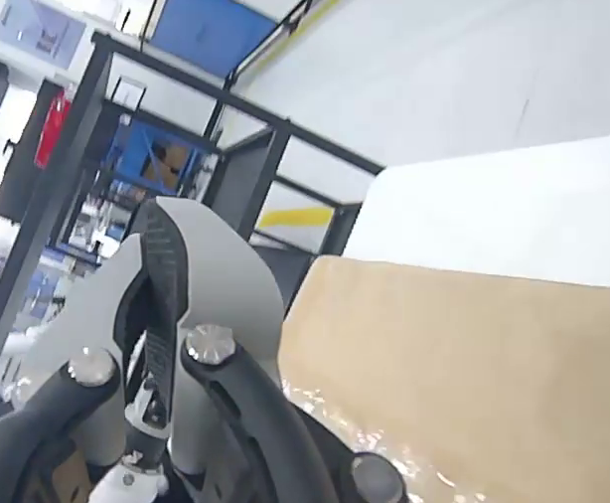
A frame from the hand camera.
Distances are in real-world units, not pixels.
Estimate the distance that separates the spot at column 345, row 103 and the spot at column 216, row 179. About 61.1 inches
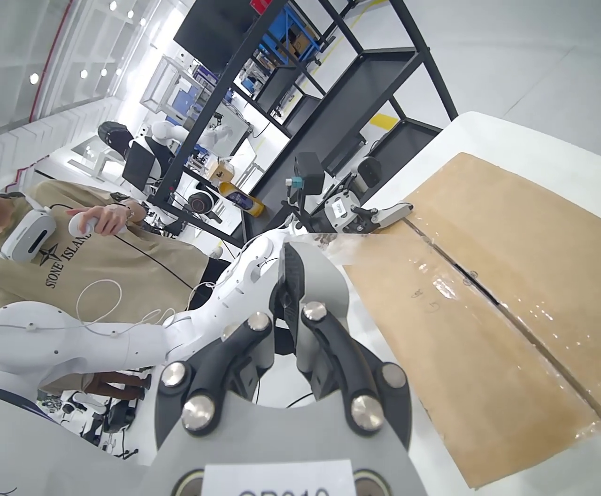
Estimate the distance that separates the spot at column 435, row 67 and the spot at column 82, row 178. About 215.5 inches
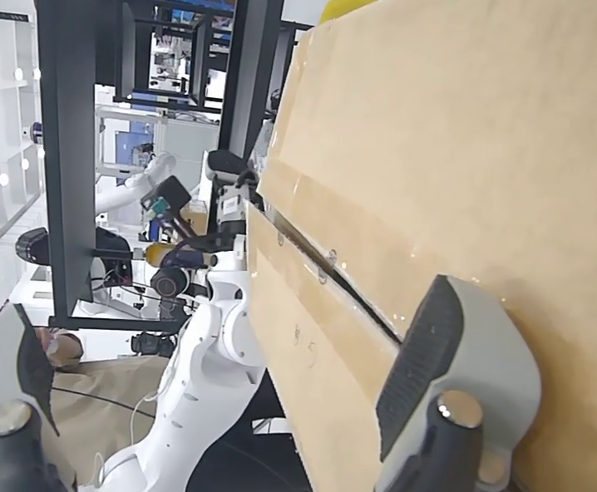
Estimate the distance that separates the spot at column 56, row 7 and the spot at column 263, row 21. About 12.5 inches
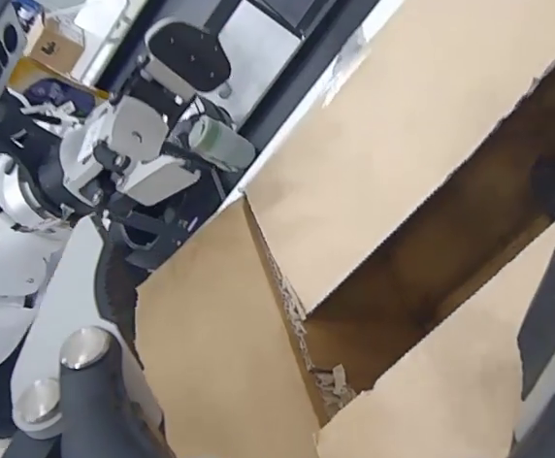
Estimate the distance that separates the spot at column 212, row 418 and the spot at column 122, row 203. About 5.3 inches
